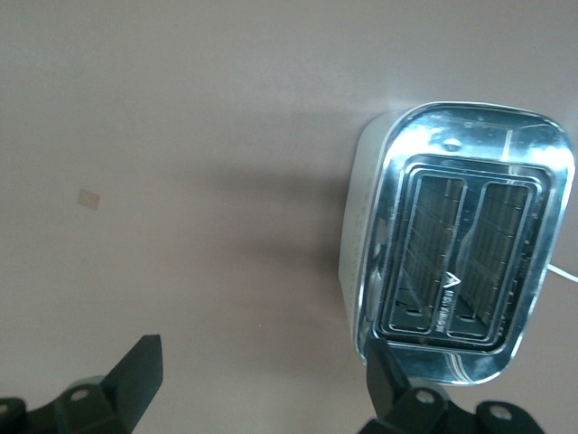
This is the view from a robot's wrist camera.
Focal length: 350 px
depth diff the spot at (x=200, y=338) - the spot at (x=437, y=277) (centimeters): 21.7
the spot at (x=47, y=363) camera depth (centimeters): 54.9
depth to the spot at (x=125, y=298) (centimeters): 51.6
distance between the spot at (x=200, y=338) and the spot at (x=437, y=277) (centimeters): 36.8
the spot at (x=141, y=76) camera range (centimeters): 44.0
